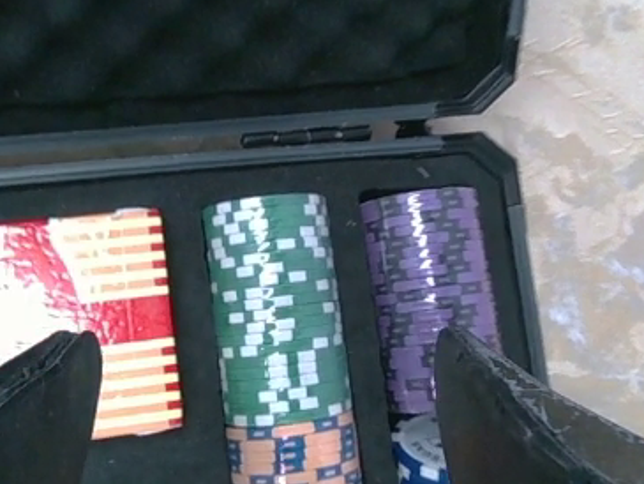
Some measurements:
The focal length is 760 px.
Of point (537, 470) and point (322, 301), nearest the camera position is point (537, 470).
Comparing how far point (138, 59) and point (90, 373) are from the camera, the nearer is point (90, 373).
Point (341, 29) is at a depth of 25.2 cm.
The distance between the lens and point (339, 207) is 24.8 cm.
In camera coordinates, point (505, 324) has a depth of 25.4 cm.
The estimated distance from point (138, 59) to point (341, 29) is 6.8 cm.
